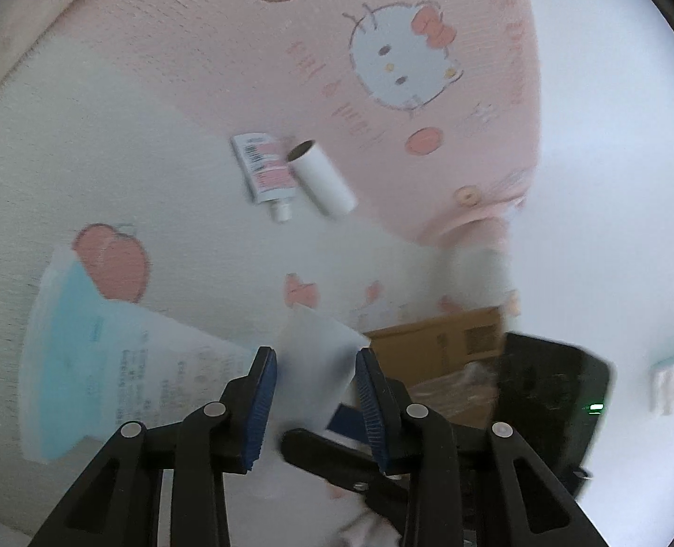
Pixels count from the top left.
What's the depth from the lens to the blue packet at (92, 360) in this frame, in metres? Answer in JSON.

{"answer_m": 0.088}

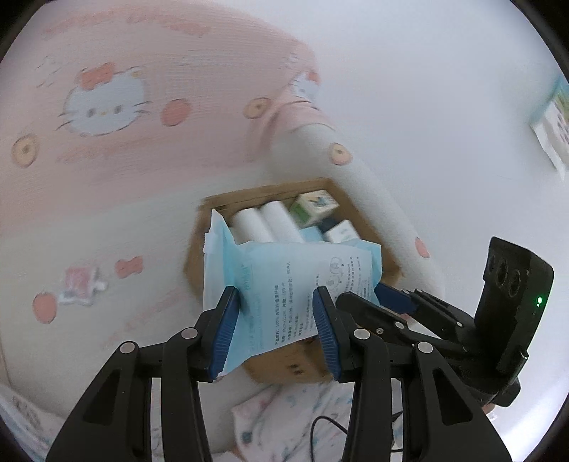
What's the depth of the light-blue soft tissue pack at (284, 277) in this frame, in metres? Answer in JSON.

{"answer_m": 0.129}

